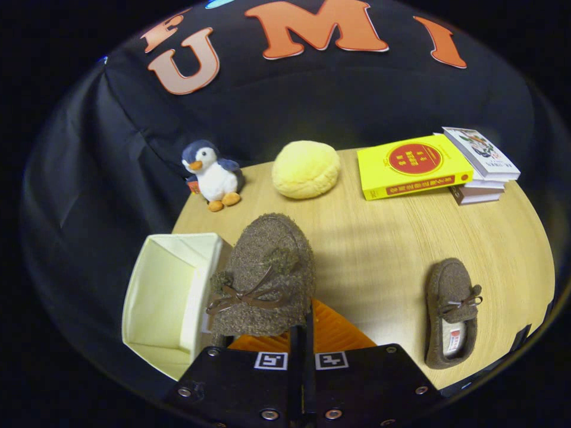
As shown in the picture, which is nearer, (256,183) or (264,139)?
(256,183)

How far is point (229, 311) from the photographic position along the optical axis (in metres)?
0.100

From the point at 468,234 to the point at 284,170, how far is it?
1.481ft

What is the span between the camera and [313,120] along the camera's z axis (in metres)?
0.573

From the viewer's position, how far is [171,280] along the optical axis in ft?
1.158

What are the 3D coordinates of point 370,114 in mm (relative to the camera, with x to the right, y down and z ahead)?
(258, -366, 498)

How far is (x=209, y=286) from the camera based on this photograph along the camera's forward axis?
212 millimetres

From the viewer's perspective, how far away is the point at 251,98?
0.541 metres

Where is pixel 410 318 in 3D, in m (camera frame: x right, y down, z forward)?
(0.208, 0.203, 0.235)

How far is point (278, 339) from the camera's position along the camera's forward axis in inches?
3.31

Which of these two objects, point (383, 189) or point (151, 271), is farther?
point (383, 189)

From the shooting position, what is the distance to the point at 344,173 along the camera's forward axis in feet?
1.664

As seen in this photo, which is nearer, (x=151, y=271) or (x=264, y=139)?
(x=151, y=271)

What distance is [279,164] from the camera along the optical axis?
1.457 ft

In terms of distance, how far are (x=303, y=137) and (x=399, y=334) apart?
2.279ft

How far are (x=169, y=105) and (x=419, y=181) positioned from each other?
937 mm

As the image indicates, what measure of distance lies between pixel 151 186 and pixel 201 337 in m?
0.912

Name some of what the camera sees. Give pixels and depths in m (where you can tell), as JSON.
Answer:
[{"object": "table", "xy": [380, 249], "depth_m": 0.343}, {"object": "fuzzy brown shoe", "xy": [264, 276]}, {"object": "cream fabric box", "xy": [169, 297], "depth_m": 0.337}, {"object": "yellow cushion", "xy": [306, 169], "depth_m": 0.412}, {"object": "toy penguin", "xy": [212, 173], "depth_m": 0.510}]
